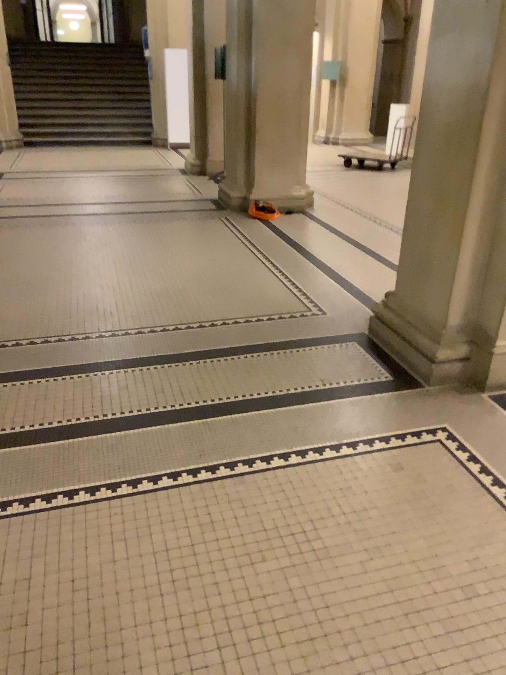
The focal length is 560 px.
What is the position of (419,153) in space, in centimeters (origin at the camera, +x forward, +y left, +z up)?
(301, -90, 96)

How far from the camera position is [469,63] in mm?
2502

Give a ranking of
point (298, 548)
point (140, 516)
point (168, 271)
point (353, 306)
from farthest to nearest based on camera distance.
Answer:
1. point (168, 271)
2. point (353, 306)
3. point (140, 516)
4. point (298, 548)

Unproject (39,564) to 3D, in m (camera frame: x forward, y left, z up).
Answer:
(1.84, 0.70, -0.77)

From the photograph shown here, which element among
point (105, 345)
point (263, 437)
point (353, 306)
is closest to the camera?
point (263, 437)

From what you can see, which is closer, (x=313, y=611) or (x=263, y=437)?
(x=313, y=611)

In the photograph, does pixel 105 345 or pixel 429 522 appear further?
pixel 105 345

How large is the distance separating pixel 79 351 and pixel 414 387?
6.26 feet

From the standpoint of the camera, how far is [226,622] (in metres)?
1.66

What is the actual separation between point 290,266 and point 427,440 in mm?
2501

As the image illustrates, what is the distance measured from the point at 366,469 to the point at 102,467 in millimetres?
1094

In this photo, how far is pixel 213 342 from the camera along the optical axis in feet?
11.1

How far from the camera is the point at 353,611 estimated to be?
170 cm

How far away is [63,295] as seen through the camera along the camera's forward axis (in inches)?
161

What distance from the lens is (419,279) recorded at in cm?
315

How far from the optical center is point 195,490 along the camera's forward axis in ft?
7.19

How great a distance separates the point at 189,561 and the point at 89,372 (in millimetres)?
1471

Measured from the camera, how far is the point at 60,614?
65.8 inches

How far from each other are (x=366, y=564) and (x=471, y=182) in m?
1.76

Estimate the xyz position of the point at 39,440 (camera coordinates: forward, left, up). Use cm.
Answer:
(246, 94, -49)

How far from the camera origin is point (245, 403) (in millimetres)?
2762

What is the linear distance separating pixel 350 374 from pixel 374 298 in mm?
1296

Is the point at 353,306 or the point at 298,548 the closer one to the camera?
the point at 298,548
